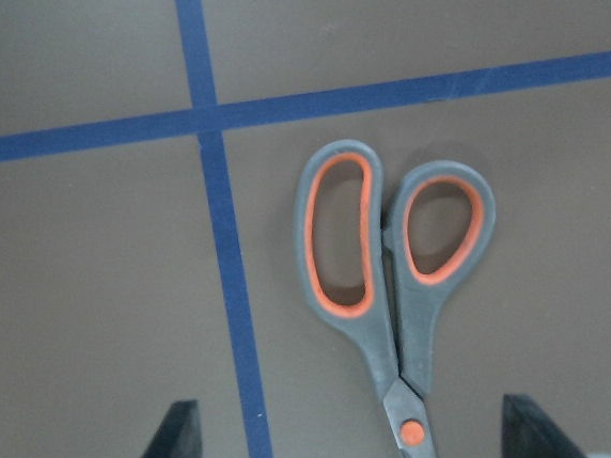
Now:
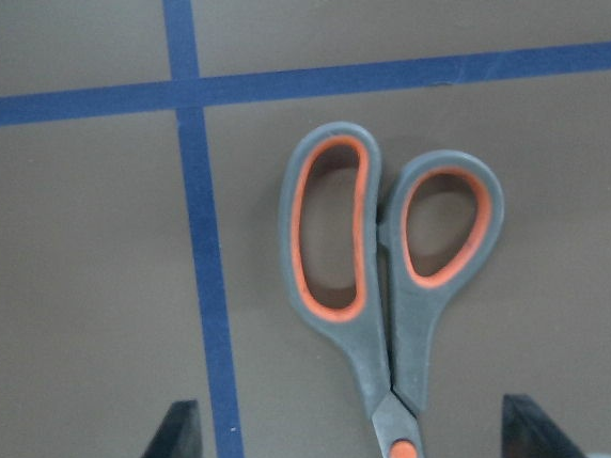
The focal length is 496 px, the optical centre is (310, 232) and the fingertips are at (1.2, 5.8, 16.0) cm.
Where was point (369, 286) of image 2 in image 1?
[376, 285]
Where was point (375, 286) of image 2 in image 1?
[382, 285]
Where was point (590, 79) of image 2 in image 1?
[571, 89]
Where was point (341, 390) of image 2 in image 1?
[355, 378]
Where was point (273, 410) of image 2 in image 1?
[295, 397]
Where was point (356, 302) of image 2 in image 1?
[365, 300]
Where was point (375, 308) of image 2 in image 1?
[382, 304]
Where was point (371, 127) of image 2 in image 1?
[373, 143]
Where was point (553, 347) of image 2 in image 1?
[546, 333]
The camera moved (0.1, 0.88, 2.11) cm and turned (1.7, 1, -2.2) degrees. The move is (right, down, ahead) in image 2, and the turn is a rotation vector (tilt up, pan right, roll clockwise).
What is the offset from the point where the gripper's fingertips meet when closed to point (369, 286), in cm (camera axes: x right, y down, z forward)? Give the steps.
Match in image 1: (376, 285)
Lens distortion: small
Without the rotation = (376, 285) rotated by (-1.7, -1, 2.2) degrees = (365, 302)
Disparity in y = 302 - 286 = 16 px
Pixels from centre = 302 - 232 = 70 px
Depth = (focal length * move down - pixels from centre * move ahead) / disparity = (496 * 0.88 - 70 * 2.11) / 16 = (436.48 - 147.7) / 16 = 288.78 / 16 = 18.0 cm
Right of the camera = (x - centre x) * depth / focal length = (369 - 310) * 18.0 / 496 = 2.1 cm
Down from the camera = (y - centre y) * depth / focal length = (286 - 232) * 18.0 / 496 = 2.0 cm
Offset = (right, down, depth) - fingertips = (2.1, 2.0, 18.0) - (1.2, 5.8, 16.0) = (0.9, -3.8, 2.0) cm
Is that point where the fingertips would close? no
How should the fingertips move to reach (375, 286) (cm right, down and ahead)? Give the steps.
Match in image 1: (382, 285)
Lens distortion: small
Without the rotation = (382, 285) rotated by (-1.7, -1, 2.2) degrees = (371, 302)
Disparity in y = 302 - 286 = 16 px
Pixels from centre = 302 - 232 = 70 px
Depth = (focal length * move down - pixels from centre * move ahead) / disparity = (496 * 0.88 - 70 * 2.11) / 16 = (436.48 - 147.7) / 16 = 288.78 / 16 = 18.0 cm
Right of the camera = (x - centre x) * depth / focal length = (375 - 310) * 18.0 / 496 = 2.4 cm
Down from the camera = (y - centre y) * depth / focal length = (286 - 232) * 18.0 / 496 = 2.0 cm
Offset = (right, down, depth) - fingertips = (2.4, 2.0, 18.0) - (1.2, 5.8, 16.0) = (1.2, -3.8, 2.0) cm
Is that point where the fingertips would close? no
